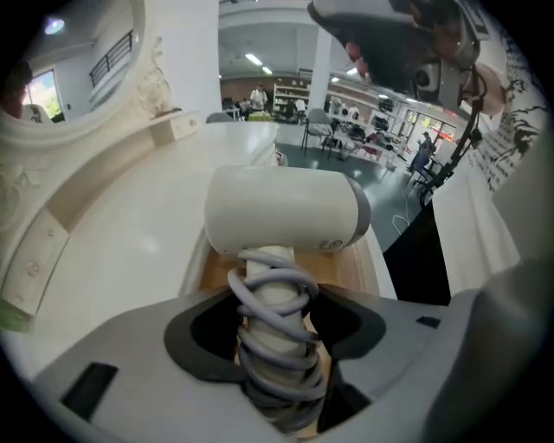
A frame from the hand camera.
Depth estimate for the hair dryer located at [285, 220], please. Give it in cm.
7.1 cm

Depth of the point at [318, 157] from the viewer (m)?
2.111 m

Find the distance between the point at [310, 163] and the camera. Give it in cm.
196.7 cm

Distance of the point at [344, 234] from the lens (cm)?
8.0 cm

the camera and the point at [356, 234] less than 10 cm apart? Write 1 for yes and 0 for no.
1

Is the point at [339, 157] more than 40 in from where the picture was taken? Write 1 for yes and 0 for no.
1

